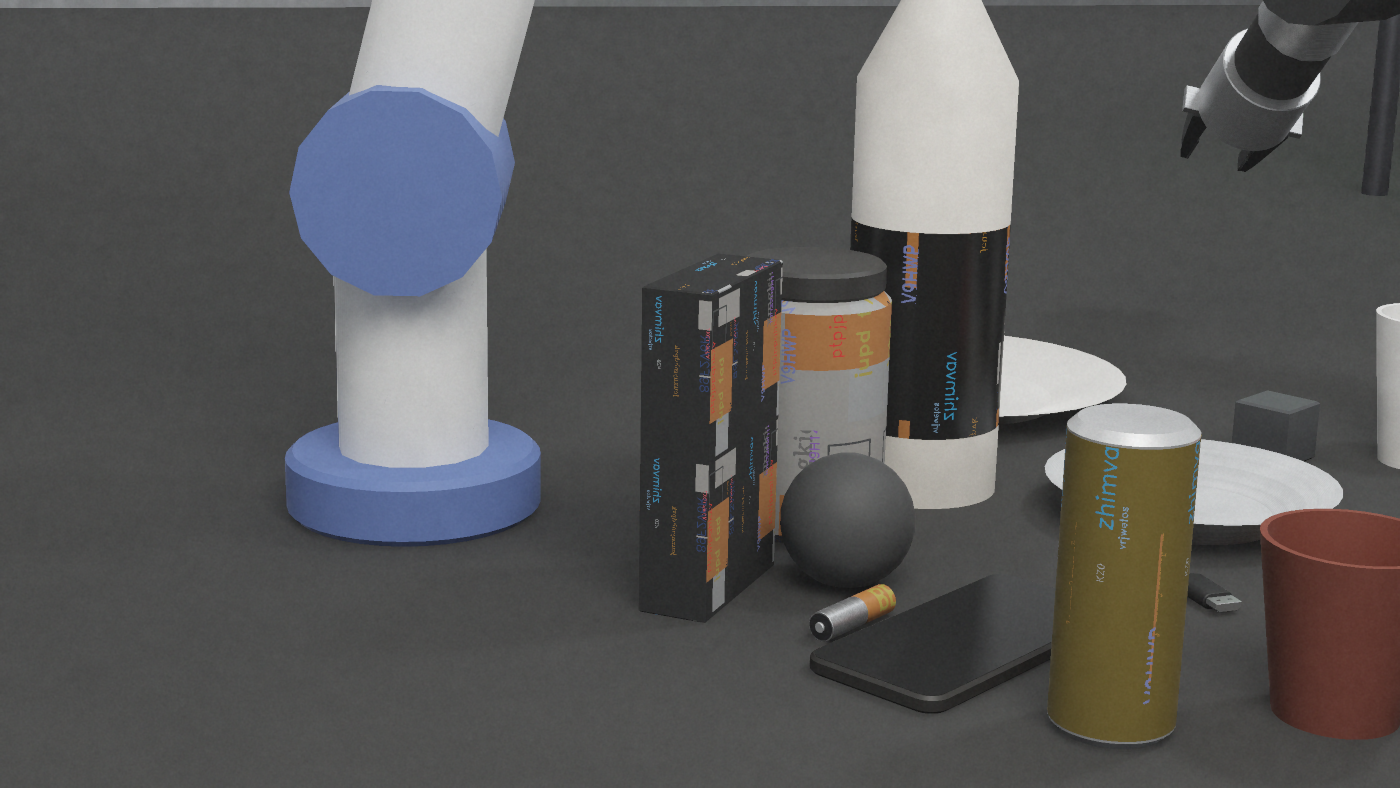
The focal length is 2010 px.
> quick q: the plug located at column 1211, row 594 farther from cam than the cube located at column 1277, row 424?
No
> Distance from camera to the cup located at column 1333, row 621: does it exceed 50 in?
No
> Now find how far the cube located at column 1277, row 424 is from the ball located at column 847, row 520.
14.4 in
